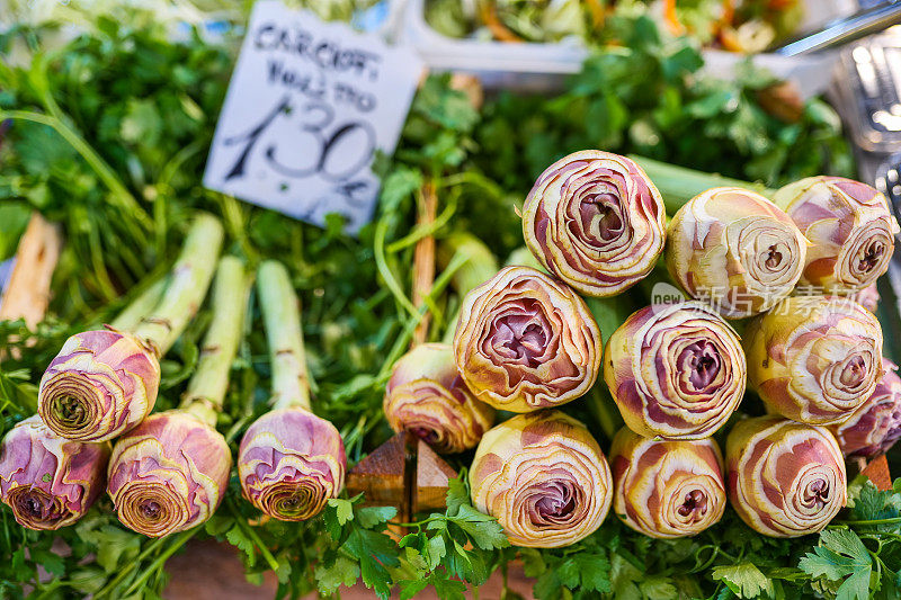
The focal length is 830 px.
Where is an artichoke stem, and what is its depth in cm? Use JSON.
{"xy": [220, 342], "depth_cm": 68.7}
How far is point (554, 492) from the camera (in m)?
0.511
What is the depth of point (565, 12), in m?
0.980
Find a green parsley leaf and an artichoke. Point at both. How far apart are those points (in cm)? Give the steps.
Green parsley leaf: at (840, 563), depth ≈ 51.2 cm
Artichoke: at (290, 429), depth ≈ 55.5 cm
Gap in the image plane ≈ 35.7 cm
Depth gap = 55.5 - 51.2 = 4.3 cm
Distance = sqrt(gap in the image plane^2 + depth gap^2) = sqrt(35.7^2 + 4.3^2) = 36.0 cm
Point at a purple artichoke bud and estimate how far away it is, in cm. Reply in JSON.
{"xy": [526, 341], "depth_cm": 49.9}
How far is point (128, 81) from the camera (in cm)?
82.4
